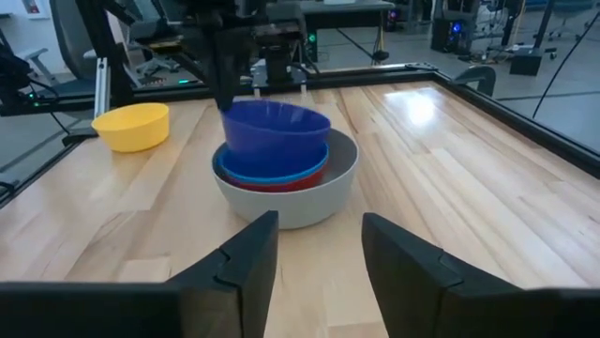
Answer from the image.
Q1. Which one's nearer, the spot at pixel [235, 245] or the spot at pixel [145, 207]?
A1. The spot at pixel [235, 245]

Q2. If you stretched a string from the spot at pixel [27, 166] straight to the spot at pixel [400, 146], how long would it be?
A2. 57.9 cm

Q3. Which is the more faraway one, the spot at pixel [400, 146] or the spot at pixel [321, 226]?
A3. The spot at pixel [400, 146]

